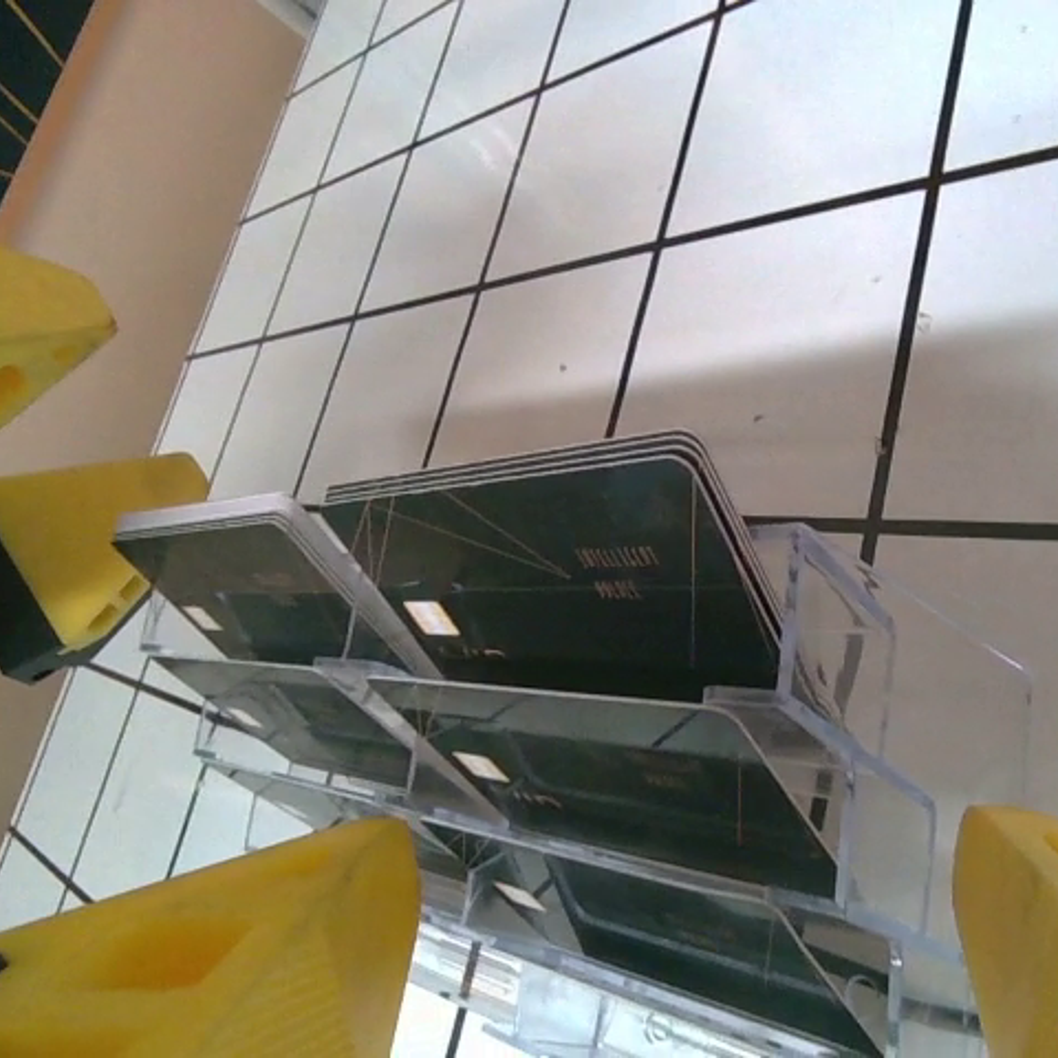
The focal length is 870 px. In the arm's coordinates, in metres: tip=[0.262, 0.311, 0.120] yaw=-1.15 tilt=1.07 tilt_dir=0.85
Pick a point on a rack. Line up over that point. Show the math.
Rack: pixel (929, 706)
Spot straight below the gripper: (1019, 903)
Offset right in the picture ≈ -0.012 m
Offset up in the picture ≈ 0.042 m
Picture right, in the arm's axes = (cos(yaw), sin(yaw)) = (cos(-1.15), sin(-1.15)) = (0.408, -0.913)
Picture up, in the arm's axes = (-sin(yaw), cos(yaw)) = (0.913, 0.408)
Move = offset right × picture right + offset up × picture up = -0.012 × (0.408, -0.913) + 0.042 × (0.913, 0.408) = (0.033, 0.028) m
Target = tip + move = (0.262, 0.311) + (0.033, 0.028) = (0.295, 0.339) m
Length of the move = √(0.033² + 0.028²) = 0.043 m
Lined up before moving (within 0.02 m)? 0.043 ≥ 0.02, so no
